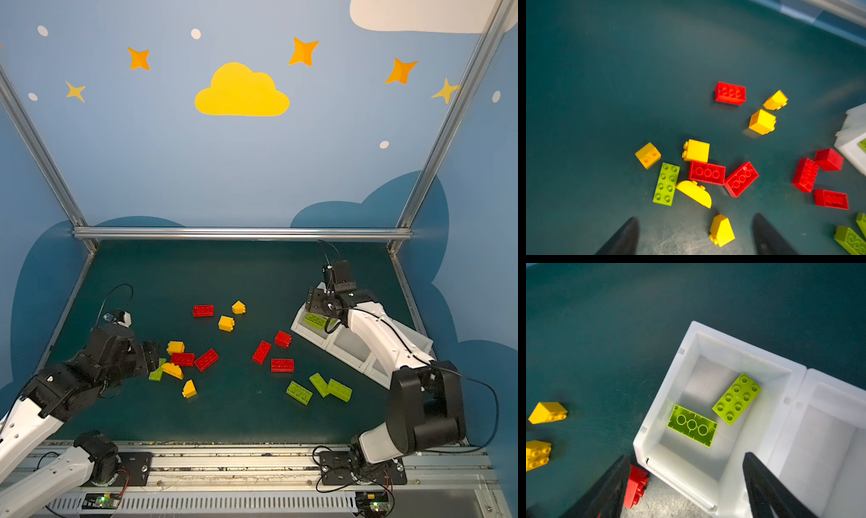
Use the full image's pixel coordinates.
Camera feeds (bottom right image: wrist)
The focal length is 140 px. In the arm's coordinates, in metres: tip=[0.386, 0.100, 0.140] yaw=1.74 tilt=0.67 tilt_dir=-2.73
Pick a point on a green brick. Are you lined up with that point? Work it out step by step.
Green brick: pixel (692, 425)
Where the gripper would land, going straight down: (693, 434)
Offset right in the image ≈ -0.001 m
Offset up in the image ≈ 0.011 m
Image right, in the arm's axes = (cos(yaw), sin(yaw)) = (cos(1.74), sin(1.74)) = (-0.168, 0.986)
Image up, in the arm's axes = (-sin(yaw), cos(yaw)) = (-0.986, -0.168)
Move = offset right * image right + offset up * image up = -0.001 * (-0.168, 0.986) + 0.011 * (-0.986, -0.168) = (-0.011, -0.003) m
Target = tip + move = (0.386, 0.100) + (-0.011, -0.003) = (0.375, 0.097) m
Length of the move = sqrt((-0.011)^2 + (-0.003)^2) = 0.011 m
Lined up (within 0.02 m)? 0.011 < 0.02, so yes
